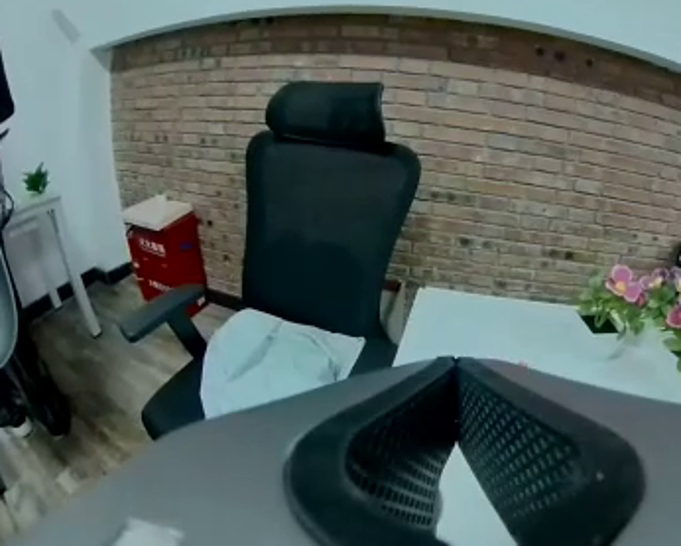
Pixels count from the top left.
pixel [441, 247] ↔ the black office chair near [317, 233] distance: 57.3 centimetres
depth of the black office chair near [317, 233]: 79.8 centimetres
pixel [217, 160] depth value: 137.8 centimetres
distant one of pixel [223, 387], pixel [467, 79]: Pixel [467, 79]
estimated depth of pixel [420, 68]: 86.1 centimetres
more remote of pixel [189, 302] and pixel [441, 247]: Pixel [441, 247]
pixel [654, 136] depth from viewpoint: 59.5 centimetres
